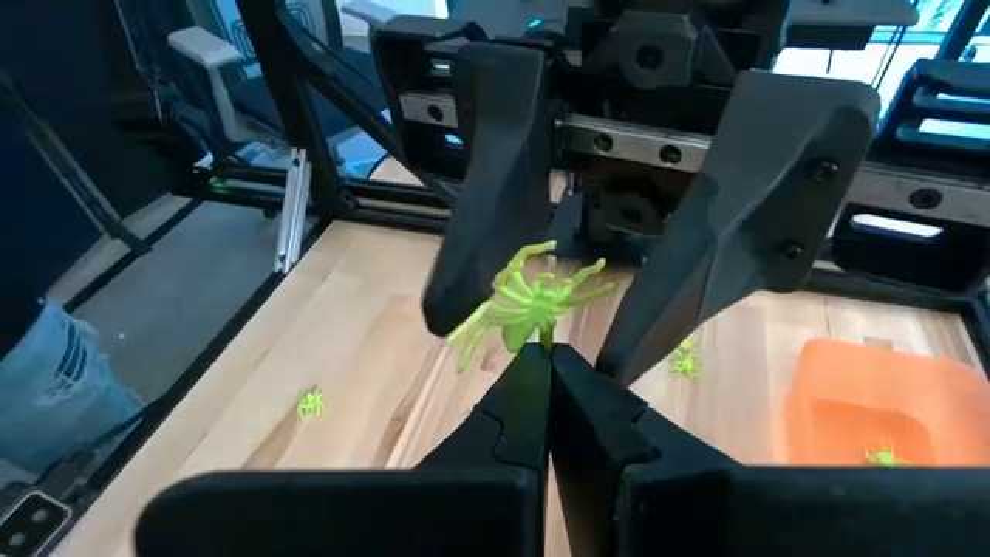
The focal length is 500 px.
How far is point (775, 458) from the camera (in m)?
0.41
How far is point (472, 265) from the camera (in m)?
0.11
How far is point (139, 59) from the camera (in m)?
0.62
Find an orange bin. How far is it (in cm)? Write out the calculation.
Position in the image: (877, 399)
Opposite edges: (887, 350), (887, 449)
Span in the image = 449 - 350 = 99 px
Actual span: about 8.1 cm
Depth = focal length * actual span / span in the image = 500 * 8.1 / 99 = 40.9 cm
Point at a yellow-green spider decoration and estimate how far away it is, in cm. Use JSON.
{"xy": [311, 399], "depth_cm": 47.7}
